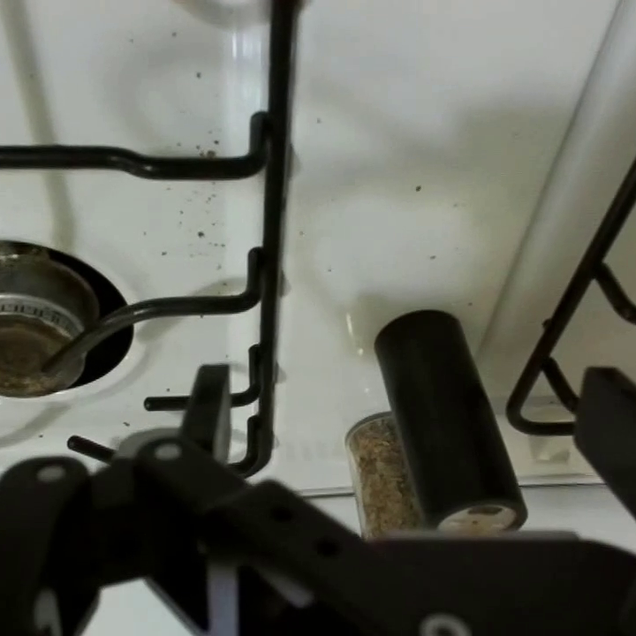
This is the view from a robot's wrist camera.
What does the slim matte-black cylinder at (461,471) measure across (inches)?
Around 1.5 in across.

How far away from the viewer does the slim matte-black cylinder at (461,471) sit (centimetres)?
About 24.1 cm.

